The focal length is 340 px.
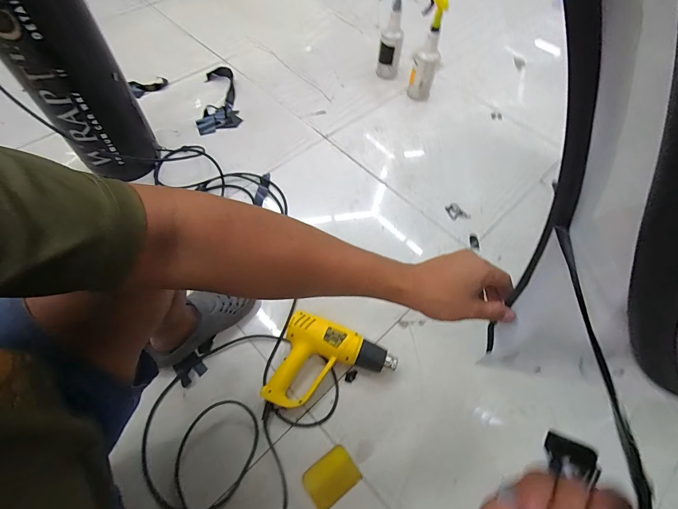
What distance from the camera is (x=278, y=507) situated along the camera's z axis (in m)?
0.64

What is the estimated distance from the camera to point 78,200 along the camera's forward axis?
8.90 inches

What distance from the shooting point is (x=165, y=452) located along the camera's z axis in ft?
2.21

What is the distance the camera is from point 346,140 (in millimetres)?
1165

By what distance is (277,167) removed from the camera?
3.601 feet

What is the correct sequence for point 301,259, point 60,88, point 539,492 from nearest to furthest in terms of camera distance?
point 539,492 < point 301,259 < point 60,88

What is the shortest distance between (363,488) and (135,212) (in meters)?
0.66

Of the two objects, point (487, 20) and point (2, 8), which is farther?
point (487, 20)

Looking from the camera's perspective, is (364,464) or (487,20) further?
(487,20)

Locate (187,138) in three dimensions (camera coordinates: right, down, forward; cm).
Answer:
(-53.0, -40.4, 118.4)

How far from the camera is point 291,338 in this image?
29.58 inches

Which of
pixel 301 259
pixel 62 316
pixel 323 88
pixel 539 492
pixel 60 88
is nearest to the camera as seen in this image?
pixel 539 492

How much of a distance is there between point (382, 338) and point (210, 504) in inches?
18.71

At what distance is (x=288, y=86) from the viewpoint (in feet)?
4.29

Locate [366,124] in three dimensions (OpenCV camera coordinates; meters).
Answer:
(0.097, -0.463, 1.209)

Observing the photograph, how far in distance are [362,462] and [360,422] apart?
0.235 ft

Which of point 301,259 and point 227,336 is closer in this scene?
point 301,259

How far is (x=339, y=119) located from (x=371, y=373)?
0.88 m

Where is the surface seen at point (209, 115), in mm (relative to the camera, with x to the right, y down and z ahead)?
(-463, -499, 1215)

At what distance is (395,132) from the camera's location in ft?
3.97

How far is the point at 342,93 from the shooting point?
1293mm

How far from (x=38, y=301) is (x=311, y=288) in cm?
27.6

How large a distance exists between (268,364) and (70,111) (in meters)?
0.78
